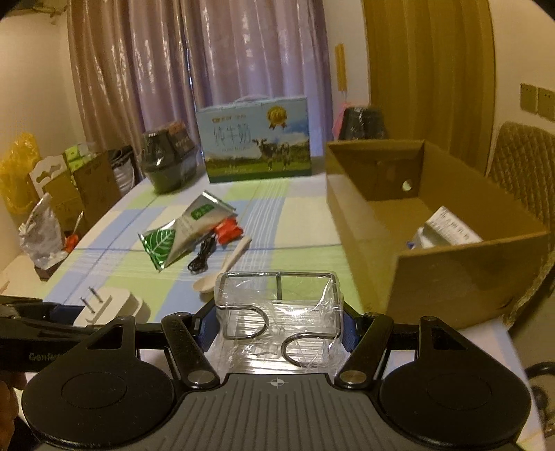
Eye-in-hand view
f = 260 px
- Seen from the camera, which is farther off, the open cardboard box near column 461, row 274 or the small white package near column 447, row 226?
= small white package
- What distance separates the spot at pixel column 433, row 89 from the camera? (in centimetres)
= 60.5
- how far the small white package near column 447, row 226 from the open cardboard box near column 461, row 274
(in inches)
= 4.2
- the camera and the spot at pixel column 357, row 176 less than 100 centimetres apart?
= yes
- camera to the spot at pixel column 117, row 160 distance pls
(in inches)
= 53.9
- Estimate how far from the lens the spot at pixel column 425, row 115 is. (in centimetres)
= 66.0
